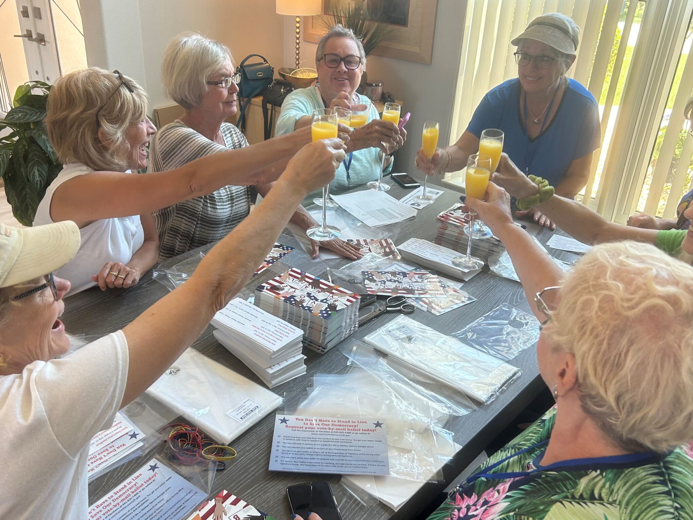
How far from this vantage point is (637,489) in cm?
89

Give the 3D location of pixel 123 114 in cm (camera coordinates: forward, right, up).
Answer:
(180, -72, 47)

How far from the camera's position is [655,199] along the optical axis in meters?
3.53

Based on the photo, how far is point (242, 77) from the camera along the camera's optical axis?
180 inches

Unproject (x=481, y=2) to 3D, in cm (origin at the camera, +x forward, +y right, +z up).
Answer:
(389, 91, 174)

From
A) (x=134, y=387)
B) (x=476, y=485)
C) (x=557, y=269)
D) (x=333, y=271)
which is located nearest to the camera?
(x=134, y=387)

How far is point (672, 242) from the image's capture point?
194 centimetres

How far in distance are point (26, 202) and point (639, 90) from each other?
329cm

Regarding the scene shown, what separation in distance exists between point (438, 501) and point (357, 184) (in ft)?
5.81

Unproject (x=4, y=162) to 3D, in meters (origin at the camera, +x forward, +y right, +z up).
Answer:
(2.08, -1.29, 0.37)

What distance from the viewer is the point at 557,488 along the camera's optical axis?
0.93 metres

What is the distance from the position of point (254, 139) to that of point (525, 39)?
9.68 feet

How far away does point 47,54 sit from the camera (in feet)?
15.2

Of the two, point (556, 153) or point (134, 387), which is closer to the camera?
point (134, 387)

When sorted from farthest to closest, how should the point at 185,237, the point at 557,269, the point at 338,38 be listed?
the point at 338,38
the point at 185,237
the point at 557,269

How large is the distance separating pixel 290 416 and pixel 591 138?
7.51 ft

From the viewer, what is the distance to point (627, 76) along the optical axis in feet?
11.2

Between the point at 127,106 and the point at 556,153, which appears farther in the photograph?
the point at 556,153

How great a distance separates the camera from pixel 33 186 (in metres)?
2.06

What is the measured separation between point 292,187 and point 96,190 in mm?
777

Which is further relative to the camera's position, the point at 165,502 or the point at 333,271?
the point at 333,271

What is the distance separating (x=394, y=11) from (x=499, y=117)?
1763mm

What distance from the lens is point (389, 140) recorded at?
7.24 ft
